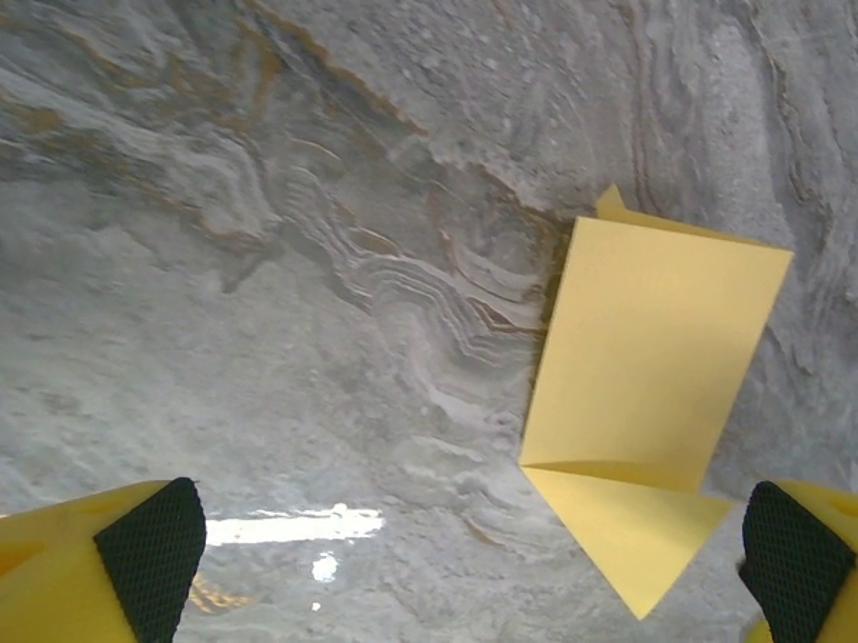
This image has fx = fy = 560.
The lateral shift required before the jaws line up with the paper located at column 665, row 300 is 0.071 meters to the right.
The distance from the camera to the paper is 0.206 meters.
